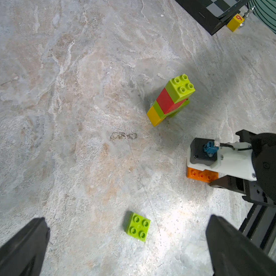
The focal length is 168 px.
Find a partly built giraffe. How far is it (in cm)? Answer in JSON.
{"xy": [171, 101], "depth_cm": 27.9}
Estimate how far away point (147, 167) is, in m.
0.326
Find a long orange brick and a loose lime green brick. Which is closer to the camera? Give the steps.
Long orange brick: at (200, 175), depth ~ 33.0 cm
Loose lime green brick: at (138, 226), depth ~ 28.0 cm
Depths: 28.0 < 33.0
Closer: loose lime green brick
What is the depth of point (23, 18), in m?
0.379
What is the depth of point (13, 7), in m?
0.383
